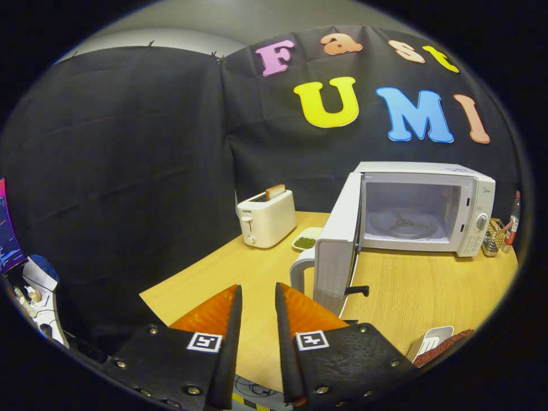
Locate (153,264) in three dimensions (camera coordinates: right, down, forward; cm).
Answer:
(-51.5, 28.9, 64.5)

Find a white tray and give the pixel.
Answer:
(431,341)

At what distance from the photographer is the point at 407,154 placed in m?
0.629

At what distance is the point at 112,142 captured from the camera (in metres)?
0.469

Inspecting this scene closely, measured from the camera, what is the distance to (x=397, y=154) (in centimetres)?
65.4

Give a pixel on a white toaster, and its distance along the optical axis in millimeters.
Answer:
(266, 218), 529 millimeters

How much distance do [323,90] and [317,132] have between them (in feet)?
0.850

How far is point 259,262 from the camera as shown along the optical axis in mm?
493

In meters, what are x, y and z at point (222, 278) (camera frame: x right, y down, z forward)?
(-0.128, 0.214, 0.429)

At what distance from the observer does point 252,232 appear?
1.824 ft

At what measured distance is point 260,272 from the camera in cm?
44.4

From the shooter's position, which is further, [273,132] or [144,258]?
[273,132]

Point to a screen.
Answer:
(1, 225)

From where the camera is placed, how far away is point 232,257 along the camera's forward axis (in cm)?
53.4

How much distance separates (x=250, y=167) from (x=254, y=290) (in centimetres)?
77.0

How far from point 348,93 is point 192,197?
92.5cm

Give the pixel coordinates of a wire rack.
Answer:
[492, 238]

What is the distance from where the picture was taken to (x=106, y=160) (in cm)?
46.3

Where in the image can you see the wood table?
[414, 297]

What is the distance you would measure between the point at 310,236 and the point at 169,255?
0.611 m

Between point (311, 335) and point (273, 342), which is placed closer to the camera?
point (311, 335)

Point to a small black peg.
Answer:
[358,289]
